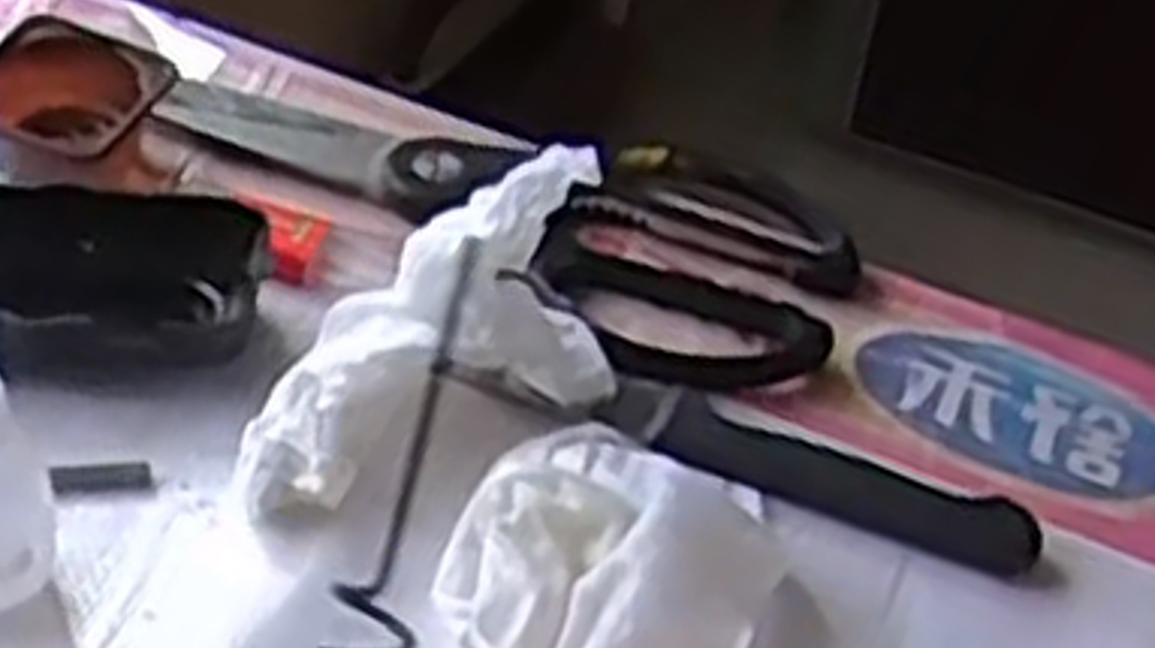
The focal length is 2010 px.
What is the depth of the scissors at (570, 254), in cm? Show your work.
Opposite edges: (167, 93), (831, 335)
Physical size across the view ≈ 20.0 cm
Apparent size = √((831 - 167)² + (335 - 93)²) = 707 px
Distance from the camera = focal length × physical size / apparent size = 2010 × 20.0 / 707 = 56.9 cm
